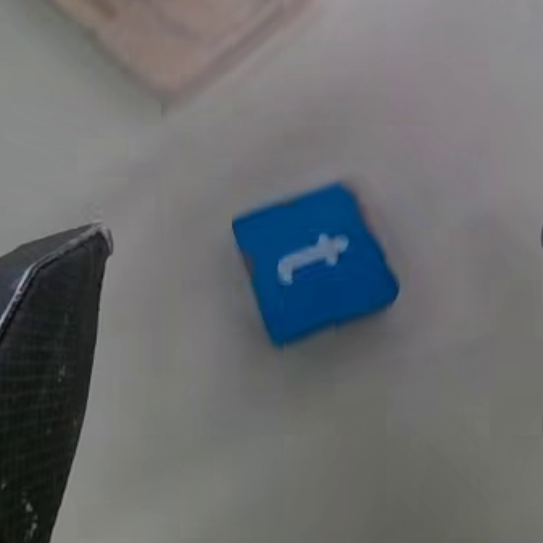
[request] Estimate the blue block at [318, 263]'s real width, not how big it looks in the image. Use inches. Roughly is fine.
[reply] 1 in
